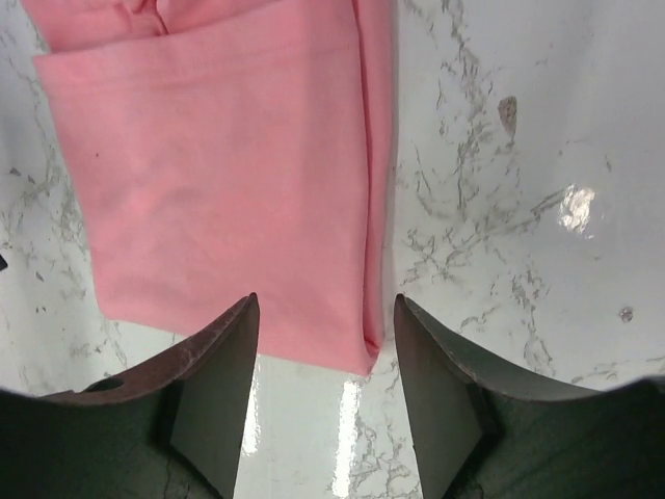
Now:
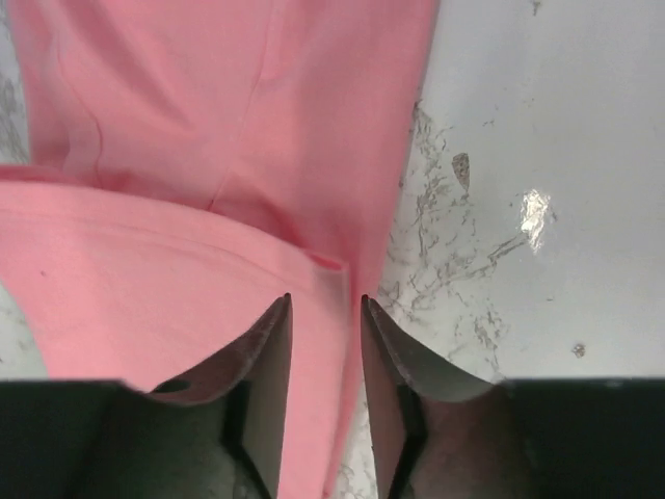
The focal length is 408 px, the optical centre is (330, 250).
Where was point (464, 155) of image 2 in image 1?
[512, 99]
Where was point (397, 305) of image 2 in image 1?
[431, 260]
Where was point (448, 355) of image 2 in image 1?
[482, 315]
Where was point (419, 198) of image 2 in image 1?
[460, 146]
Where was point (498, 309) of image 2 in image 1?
[539, 267]
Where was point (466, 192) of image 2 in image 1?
[511, 140]
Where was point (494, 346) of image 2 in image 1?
[532, 307]
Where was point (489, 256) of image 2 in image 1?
[533, 209]
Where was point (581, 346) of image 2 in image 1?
[629, 310]
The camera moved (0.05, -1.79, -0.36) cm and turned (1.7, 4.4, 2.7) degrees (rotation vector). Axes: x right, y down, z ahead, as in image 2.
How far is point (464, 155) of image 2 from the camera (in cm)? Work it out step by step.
Match in image 1: (512, 99)
Lens distortion: small
Corrected for the turn = (512, 99) rotated by (-1.7, -4.4, -2.7) degrees = (467, 110)
Disparity in y = 110 - 155 = -45 px
Pixels from centre = 110 - 250 = -140 px
Depth = (focal length × move down - pixels from centre × move ahead) / disparity = (408 × (-1.79) - (-140) × (-0.36)) / (-45) = (-730.32 - 50.4) / (-45) = -780.72 / (-45) = 17.3 cm
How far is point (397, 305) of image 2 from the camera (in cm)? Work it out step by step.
Match in image 1: (431, 260)
Lens distortion: small
Corrected for the turn = (431, 260) rotated by (-1.7, -4.4, -2.7) degrees = (399, 268)
Disparity in y = 268 - 305 = -37 px
Pixels from centre = 268 - 250 = 18 px
Depth = (focal length × move down - pixels from centre × move ahead) / disparity = (408 × (-1.79) - 18 × (-0.36)) / (-37) = (-730.32 - (-6.48)) / (-37) = -723.84 / (-37) = 19.6 cm
